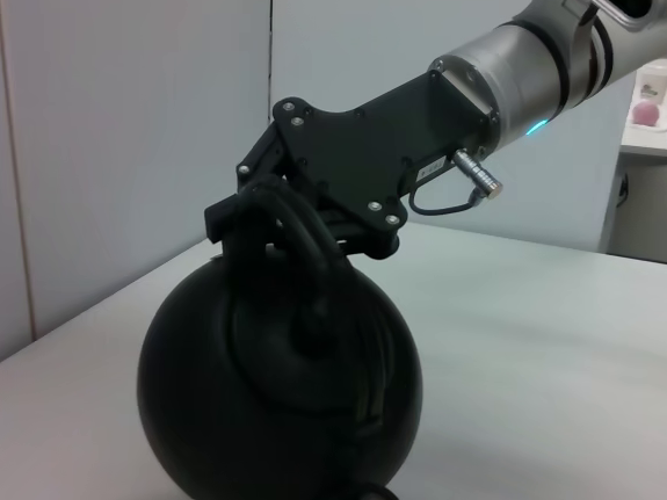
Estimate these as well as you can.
the handle located at <310, 240> camera range (cm) = 26
3D dist the spot at pixel <91, 407> to the handle located at <310, 240> (cm) = 27
the spot at pixel <123, 400> ↔ the spot at pixel <34, 89> distance (cm) = 22
estimated depth of the spot at pixel <123, 400> (cm) = 47
farther-by the spot at pixel <595, 280> vs the spot at pixel <34, 89> (cm) = 21
Euclidean the spot at pixel <275, 313>–the spot at pixel <595, 280> (cm) = 51
